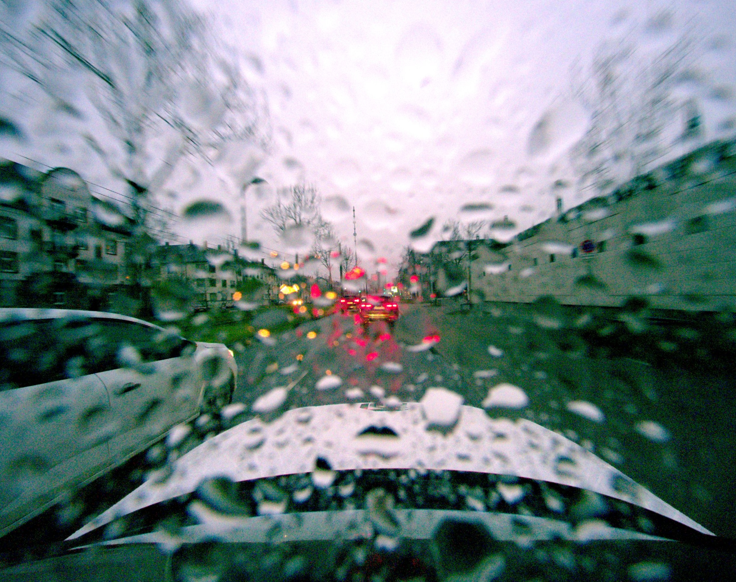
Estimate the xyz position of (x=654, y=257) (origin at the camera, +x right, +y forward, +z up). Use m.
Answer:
(12.98, 12.49, 1.50)

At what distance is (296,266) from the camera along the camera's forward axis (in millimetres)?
20042

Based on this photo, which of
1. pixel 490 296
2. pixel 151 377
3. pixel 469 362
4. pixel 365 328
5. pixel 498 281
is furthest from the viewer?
pixel 490 296

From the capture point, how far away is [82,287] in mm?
37495

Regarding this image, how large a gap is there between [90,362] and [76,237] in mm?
49193

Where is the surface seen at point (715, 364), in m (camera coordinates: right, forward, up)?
(5.76, 4.53, -1.20)

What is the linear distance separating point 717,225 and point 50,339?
56.3 ft

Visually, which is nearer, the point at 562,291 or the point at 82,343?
the point at 82,343

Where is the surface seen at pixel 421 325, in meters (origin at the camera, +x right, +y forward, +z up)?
(2.66, 13.97, -1.63)

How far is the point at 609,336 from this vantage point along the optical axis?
264 inches

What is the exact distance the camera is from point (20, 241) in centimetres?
3179

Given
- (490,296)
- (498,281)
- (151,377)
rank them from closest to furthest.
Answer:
(151,377) < (498,281) < (490,296)

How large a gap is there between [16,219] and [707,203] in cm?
5368

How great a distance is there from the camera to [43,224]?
33.7 meters

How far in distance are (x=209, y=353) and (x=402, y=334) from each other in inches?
403

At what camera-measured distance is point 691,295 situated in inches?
432

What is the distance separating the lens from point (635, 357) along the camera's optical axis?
206 inches

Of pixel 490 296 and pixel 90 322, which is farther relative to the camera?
pixel 490 296

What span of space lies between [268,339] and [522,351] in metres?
8.12

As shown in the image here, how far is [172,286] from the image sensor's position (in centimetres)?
6370

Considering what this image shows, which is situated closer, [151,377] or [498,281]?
[151,377]

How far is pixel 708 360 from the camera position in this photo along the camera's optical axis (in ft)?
15.3

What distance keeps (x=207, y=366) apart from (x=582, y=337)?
8.44 m
